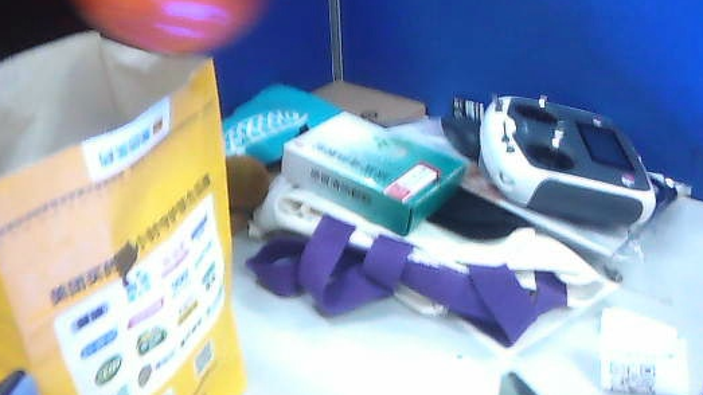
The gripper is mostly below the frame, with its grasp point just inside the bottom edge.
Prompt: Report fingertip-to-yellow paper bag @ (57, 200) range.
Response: 19.2 cm

